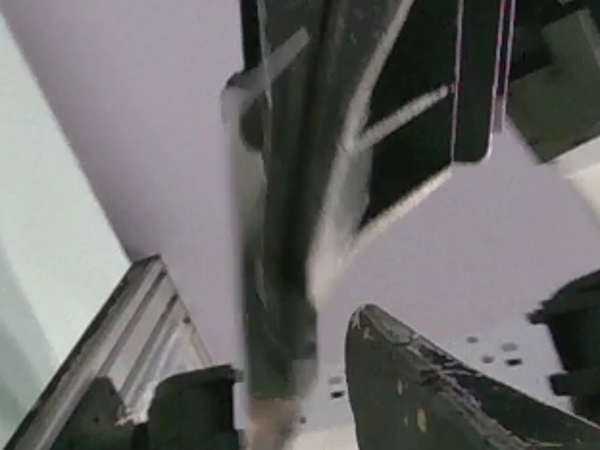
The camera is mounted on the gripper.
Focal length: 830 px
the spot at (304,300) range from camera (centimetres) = 17.2
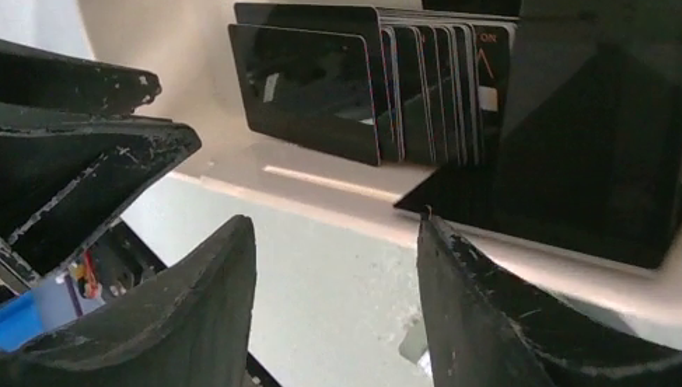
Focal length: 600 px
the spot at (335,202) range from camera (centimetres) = 22.6
